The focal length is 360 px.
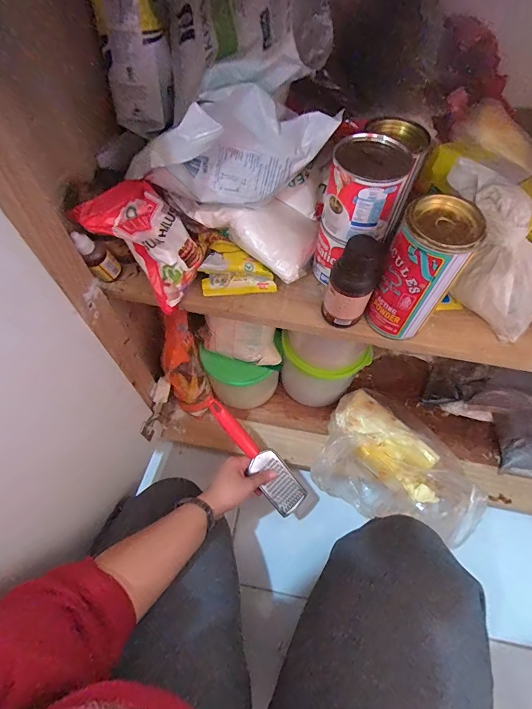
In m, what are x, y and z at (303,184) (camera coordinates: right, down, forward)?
(0.045, -0.203, 0.429)

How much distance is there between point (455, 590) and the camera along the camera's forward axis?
1.381 feet

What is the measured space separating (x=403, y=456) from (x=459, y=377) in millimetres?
236

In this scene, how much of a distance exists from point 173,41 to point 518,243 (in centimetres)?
41.5

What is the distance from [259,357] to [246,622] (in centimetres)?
46.8

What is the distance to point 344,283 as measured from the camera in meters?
0.375

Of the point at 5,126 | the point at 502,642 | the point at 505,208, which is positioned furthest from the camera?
the point at 502,642

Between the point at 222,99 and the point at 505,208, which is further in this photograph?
the point at 505,208

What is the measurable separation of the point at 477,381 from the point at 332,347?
1.168 feet

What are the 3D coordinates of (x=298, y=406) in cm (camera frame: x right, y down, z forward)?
(7.1, 11.0, 77.9)

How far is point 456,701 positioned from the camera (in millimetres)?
354

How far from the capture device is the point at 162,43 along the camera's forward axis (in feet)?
1.188

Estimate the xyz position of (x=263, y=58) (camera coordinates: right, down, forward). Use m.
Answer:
(-0.002, -0.257, 0.311)

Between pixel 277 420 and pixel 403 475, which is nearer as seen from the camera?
pixel 403 475

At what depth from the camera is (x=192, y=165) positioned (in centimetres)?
33.9

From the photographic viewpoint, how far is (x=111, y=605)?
0.358 m

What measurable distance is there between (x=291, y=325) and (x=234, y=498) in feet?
0.901

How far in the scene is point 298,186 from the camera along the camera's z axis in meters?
0.428

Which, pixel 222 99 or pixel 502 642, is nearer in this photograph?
pixel 222 99

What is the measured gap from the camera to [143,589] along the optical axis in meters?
0.405

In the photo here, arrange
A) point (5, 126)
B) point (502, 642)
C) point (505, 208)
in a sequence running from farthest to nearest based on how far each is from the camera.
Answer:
point (502, 642), point (505, 208), point (5, 126)

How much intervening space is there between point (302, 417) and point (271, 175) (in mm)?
511

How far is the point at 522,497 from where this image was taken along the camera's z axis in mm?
692
